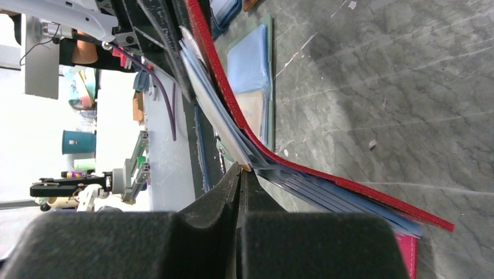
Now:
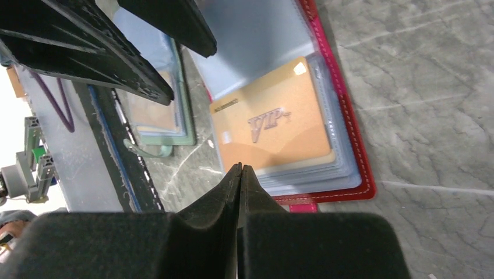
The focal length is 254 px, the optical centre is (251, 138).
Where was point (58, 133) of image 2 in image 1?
[160, 145]
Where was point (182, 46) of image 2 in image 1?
[277, 73]
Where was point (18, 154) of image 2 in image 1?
[126, 160]
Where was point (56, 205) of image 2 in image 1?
[140, 208]
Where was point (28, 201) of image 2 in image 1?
[122, 200]
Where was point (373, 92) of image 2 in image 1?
[436, 106]
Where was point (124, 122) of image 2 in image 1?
[216, 135]
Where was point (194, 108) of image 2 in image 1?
[277, 123]
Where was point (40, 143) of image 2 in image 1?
[143, 154]
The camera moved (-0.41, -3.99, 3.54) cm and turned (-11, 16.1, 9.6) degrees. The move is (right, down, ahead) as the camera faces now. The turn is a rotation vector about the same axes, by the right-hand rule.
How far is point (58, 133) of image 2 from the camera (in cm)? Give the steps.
In image 1: (160, 145)
Lens distortion: small
With the camera's turn undone = (160, 145) rotated by (11, -16.1, -9.6) degrees = (65, 117)
Parallax in y = 117 - 133 = -16 px
Pixels from centre = 117 - 138 = -21 px
Depth = (focal length * move down - pixels from centre * move ahead) / parallax = (254 * (-3.99) - (-21) * 3.54) / (-16) = (-1013.46 - (-74.34)) / (-16) = -939.12 / (-16) = 58.7 cm
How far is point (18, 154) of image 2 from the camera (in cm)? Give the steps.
In image 1: (126, 160)
Lens distortion: small
With the camera's turn undone = (126, 160) rotated by (11, -16.1, -9.6) degrees = (24, 142)
Parallax in y = 142 - 154 = -12 px
Pixels from centre = 142 - 138 = 4 px
Depth = (focal length * move down - pixels from centre * move ahead) / parallax = (254 * (-3.99) - 4 * 3.54) / (-12) = (-1013.46 - 14.16) / (-12) = -1027.62 / (-12) = 85.6 cm
